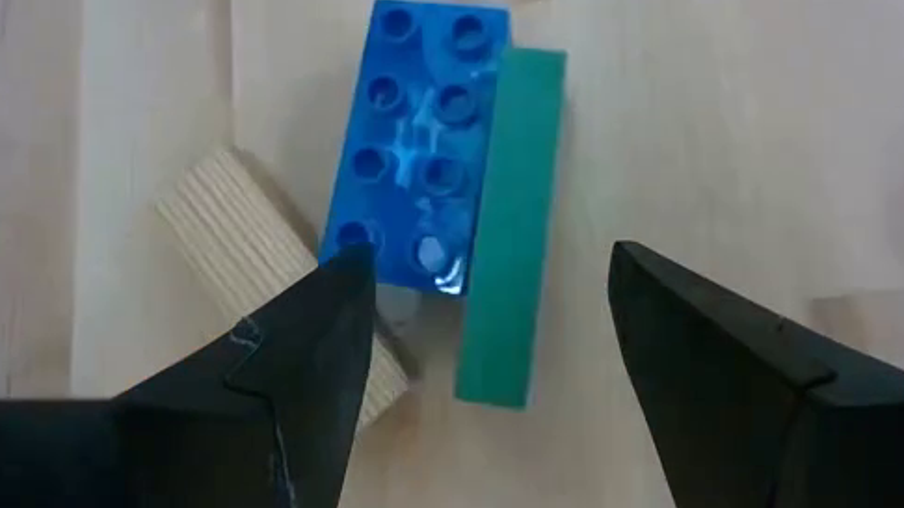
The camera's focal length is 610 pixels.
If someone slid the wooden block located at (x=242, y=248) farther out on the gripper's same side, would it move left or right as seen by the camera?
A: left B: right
A

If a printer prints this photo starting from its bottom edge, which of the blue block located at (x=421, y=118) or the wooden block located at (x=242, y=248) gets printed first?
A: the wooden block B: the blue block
A

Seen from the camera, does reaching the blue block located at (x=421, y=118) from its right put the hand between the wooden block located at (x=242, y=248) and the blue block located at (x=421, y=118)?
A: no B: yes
A

